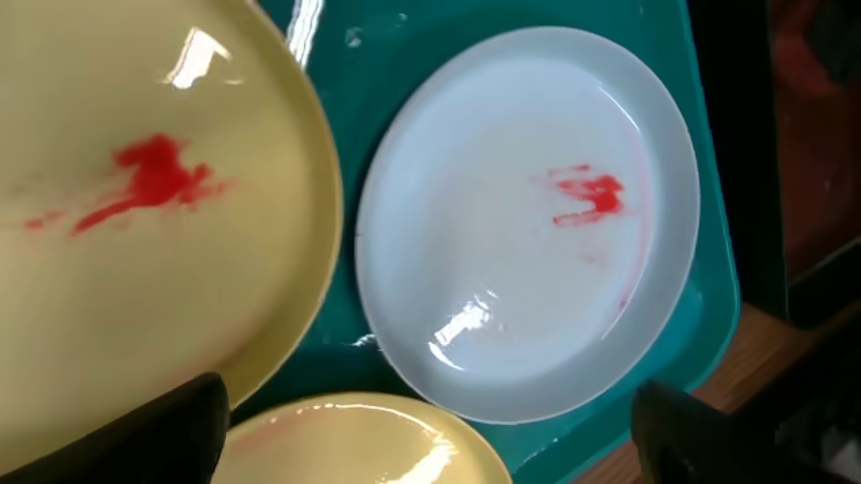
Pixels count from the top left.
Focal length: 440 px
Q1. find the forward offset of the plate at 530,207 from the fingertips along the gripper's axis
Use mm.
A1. Roughly 135mm

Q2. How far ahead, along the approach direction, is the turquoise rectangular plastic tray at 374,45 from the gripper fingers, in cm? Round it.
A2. Roughly 13cm

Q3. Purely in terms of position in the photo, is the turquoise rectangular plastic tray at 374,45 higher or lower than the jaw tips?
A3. Higher

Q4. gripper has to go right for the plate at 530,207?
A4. Yes

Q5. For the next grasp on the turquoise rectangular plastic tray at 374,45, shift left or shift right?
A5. Left

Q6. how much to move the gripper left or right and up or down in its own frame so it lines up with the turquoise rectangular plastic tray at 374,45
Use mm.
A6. Left: 23mm, up: 67mm

